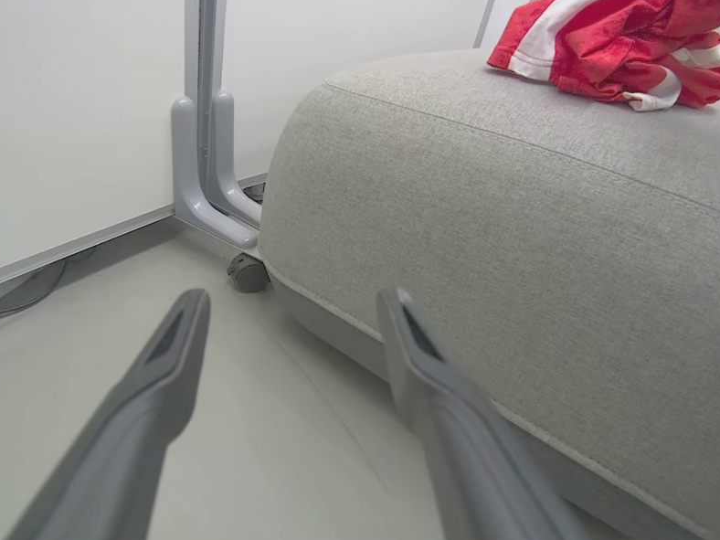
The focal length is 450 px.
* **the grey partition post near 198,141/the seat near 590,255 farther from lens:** the grey partition post
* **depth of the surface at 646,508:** 371 millimeters
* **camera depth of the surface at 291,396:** 521 millimeters
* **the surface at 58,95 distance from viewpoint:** 444 millimeters
